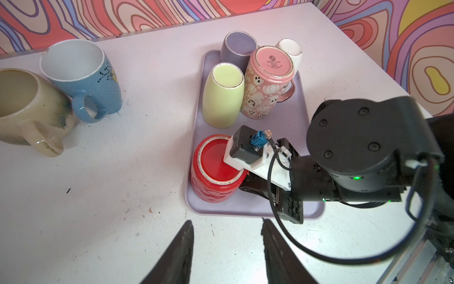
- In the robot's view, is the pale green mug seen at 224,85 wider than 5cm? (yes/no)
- yes
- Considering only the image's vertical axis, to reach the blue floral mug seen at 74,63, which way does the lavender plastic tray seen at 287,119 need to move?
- up
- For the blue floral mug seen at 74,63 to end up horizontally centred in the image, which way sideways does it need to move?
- right
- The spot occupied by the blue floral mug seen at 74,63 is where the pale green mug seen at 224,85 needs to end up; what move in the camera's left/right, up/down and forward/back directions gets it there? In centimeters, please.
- left: 25.4cm / up: 3.7cm / forward: 0.6cm
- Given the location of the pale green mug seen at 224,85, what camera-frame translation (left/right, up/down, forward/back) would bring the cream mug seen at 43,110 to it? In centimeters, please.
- right: 25.9cm / up: 4.5cm / forward: 3.5cm
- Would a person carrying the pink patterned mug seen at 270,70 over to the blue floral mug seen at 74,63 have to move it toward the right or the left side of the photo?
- left
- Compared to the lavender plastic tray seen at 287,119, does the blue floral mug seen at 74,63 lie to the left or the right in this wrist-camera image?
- left
